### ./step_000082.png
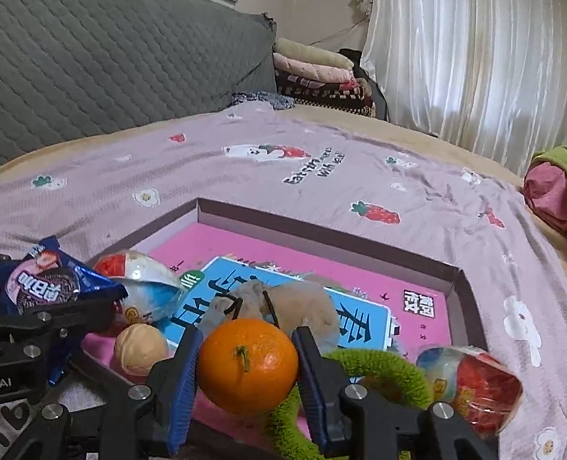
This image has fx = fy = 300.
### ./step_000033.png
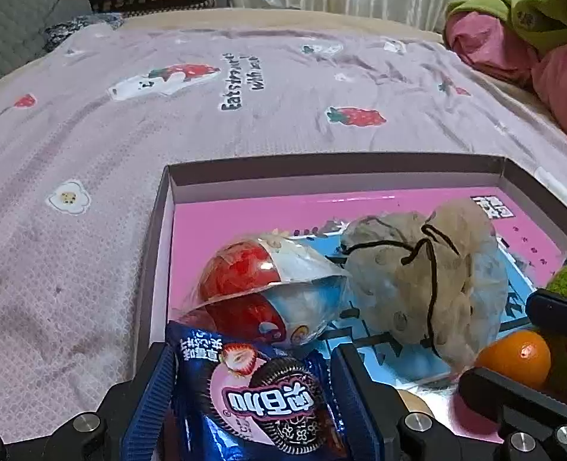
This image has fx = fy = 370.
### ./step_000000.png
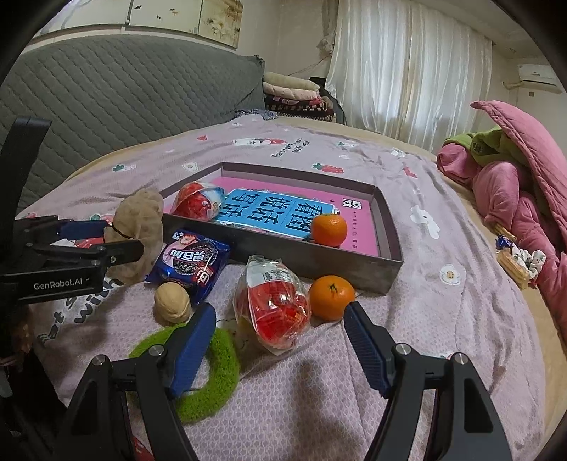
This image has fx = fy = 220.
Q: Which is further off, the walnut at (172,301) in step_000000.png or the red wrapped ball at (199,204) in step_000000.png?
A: red wrapped ball
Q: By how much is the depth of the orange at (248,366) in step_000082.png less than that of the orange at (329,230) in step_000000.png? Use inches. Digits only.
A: 5.0
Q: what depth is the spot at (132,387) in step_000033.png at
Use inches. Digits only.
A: 3.3
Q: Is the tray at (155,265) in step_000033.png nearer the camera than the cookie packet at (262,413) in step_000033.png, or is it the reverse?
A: cookie packet
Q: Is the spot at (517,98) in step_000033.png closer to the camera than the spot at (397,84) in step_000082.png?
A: yes
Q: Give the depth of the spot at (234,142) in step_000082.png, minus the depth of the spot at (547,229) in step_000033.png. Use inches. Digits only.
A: 14.7
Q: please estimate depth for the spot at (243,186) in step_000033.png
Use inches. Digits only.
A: 10.3
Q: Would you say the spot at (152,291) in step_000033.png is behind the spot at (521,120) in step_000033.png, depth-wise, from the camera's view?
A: no
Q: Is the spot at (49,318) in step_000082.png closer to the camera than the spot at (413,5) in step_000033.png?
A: yes
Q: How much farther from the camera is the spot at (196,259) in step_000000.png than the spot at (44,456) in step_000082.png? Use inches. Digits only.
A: 5.6
